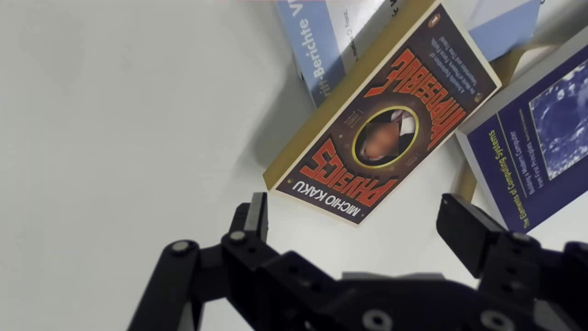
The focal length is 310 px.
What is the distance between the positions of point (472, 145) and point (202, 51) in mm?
259

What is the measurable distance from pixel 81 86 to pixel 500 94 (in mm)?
361

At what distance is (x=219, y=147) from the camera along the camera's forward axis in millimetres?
283

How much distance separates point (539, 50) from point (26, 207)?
18.67 inches

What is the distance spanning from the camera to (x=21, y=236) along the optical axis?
28.1cm

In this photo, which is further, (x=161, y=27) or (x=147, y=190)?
(x=147, y=190)

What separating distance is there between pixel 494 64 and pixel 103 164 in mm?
372

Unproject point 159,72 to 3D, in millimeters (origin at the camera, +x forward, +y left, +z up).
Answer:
(242, 100, 71)

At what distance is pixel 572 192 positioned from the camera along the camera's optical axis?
372 mm

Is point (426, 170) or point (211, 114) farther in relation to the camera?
point (426, 170)

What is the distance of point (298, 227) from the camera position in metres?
0.35

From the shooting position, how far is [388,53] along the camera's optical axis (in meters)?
0.23

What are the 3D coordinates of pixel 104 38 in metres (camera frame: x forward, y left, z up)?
(0.223, 0.130, 0.089)

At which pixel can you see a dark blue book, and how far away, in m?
(542, 142), 0.323 m

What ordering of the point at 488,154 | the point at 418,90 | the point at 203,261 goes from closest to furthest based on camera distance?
1. the point at 203,261
2. the point at 418,90
3. the point at 488,154

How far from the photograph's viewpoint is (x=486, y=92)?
0.28 meters

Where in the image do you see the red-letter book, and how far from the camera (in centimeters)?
[381,121], 26.7 centimeters

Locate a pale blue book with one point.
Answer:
(316, 51)

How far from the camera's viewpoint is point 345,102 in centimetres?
24.3

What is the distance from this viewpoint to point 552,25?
301 mm
